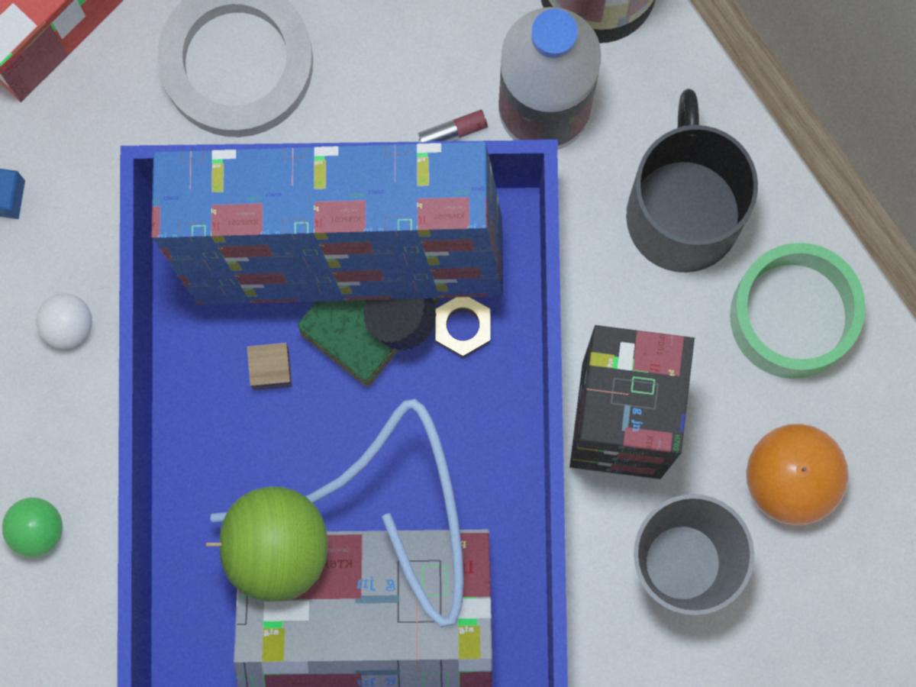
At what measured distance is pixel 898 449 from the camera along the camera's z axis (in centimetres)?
189.2

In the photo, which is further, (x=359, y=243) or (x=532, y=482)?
(x=532, y=482)

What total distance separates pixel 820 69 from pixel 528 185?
0.82 metres

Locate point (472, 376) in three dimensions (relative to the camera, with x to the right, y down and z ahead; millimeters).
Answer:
(11, 24, 1897)

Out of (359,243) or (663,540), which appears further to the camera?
(663,540)

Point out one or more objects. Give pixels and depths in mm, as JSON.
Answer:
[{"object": "nut", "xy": [462, 346], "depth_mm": 1880}]

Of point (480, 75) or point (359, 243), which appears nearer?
point (359, 243)

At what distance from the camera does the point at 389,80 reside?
1.93 metres

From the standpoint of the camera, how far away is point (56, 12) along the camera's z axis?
6.037 ft

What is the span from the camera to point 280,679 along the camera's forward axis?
179.8cm

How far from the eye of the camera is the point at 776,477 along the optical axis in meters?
1.83

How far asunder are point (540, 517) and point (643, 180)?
0.845ft

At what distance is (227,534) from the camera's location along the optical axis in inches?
69.21

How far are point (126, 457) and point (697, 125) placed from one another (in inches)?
17.80

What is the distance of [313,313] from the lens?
186.5 cm

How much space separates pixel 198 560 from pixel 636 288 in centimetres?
37.1

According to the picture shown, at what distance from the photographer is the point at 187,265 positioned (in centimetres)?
174.5

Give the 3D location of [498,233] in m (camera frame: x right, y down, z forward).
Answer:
(0.028, -0.075, 1.792)
